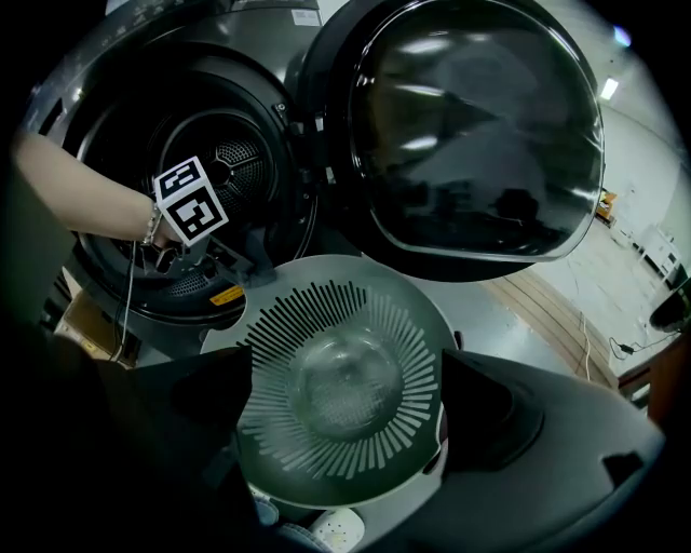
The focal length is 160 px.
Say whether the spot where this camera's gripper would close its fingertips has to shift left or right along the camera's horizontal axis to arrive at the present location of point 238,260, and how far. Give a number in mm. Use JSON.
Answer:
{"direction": "left", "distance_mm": 167}

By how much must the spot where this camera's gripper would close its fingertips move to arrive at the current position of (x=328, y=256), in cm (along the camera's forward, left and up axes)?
(17.9, 2.2, 8.4)

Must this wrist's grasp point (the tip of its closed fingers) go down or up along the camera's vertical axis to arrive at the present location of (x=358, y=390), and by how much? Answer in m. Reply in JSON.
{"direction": "down", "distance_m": 0.252}

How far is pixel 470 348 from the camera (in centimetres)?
38.1

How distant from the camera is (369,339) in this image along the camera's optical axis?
44.8 centimetres

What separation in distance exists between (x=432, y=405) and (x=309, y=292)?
294 mm

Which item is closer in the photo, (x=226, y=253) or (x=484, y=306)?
(x=226, y=253)

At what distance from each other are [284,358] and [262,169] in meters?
0.673

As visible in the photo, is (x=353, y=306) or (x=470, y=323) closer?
(x=353, y=306)

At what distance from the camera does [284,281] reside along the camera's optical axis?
12.30 inches

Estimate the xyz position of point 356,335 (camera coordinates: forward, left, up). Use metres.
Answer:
(0.460, -0.035, -0.179)

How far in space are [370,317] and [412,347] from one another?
12.9 cm

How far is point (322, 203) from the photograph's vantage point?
267mm

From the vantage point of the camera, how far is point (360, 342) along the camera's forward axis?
1.496ft

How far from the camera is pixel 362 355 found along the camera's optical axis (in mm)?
436

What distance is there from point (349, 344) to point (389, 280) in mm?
291

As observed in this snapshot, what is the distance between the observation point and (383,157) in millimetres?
140

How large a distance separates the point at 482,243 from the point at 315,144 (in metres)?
0.243

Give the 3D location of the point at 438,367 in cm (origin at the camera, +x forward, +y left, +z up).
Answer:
(17.7, -12.1, -12.1)

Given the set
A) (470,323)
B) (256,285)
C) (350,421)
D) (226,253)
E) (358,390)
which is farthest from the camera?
(470,323)

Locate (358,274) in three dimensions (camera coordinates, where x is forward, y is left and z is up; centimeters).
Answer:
(29.2, -2.5, -0.1)

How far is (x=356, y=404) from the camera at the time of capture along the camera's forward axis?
350 mm

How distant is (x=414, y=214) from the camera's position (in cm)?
17.3

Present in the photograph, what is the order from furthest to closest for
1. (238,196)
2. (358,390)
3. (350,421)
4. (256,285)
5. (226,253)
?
(238,196)
(358,390)
(350,421)
(256,285)
(226,253)

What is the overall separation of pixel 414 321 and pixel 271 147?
1.127ft

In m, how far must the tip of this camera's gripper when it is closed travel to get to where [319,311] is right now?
0.300
